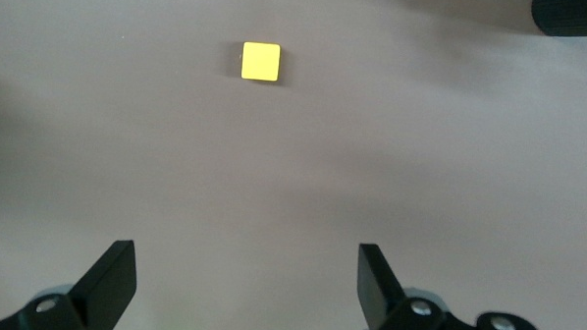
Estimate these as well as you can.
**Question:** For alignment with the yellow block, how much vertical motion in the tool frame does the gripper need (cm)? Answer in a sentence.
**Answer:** Jog 9.7cm up.

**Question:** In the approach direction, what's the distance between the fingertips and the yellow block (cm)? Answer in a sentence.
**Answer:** It's 37.2cm.

